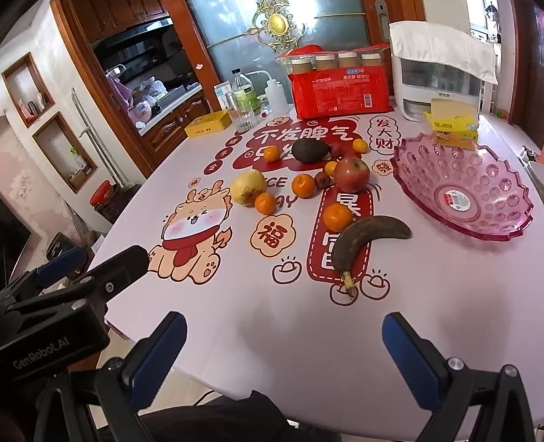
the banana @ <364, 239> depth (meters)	0.319
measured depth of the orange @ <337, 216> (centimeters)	34.4
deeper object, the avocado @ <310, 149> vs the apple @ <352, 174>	avocado
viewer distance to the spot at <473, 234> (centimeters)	21.2
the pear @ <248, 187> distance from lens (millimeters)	422
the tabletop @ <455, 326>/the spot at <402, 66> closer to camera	tabletop @ <455, 326>
